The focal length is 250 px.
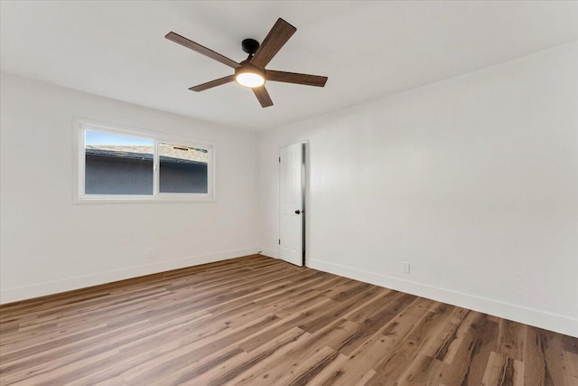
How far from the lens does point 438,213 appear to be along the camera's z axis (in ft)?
9.57

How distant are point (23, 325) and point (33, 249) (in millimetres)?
975

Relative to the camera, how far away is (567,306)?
2.19m

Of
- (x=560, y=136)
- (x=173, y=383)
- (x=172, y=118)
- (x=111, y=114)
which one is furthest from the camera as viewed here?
(x=172, y=118)

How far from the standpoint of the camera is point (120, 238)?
356 cm

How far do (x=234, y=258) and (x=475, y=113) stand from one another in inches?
167

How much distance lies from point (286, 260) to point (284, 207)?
97 cm

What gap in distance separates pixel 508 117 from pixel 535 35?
27.0 inches

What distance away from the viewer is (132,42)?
221 cm

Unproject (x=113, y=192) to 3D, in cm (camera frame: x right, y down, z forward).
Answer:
(-249, -1, 359)

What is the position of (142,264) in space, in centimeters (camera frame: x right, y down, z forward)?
(-217, 105, 374)

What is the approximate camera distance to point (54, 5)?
180 centimetres

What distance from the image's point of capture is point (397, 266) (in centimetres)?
323

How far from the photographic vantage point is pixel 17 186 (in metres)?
2.84

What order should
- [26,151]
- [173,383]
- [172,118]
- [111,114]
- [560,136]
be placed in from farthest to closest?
1. [172,118]
2. [111,114]
3. [26,151]
4. [560,136]
5. [173,383]

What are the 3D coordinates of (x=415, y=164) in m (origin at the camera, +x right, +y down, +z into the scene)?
(1.55, -0.35, 3.10)

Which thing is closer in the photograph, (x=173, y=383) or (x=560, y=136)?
(x=173, y=383)

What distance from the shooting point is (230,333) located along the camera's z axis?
7.22 ft

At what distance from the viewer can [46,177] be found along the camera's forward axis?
9.87 ft

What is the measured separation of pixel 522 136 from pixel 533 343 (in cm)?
182

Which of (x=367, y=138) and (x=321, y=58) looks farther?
(x=367, y=138)

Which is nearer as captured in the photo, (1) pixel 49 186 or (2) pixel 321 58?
(2) pixel 321 58

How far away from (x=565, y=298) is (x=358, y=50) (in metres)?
2.85
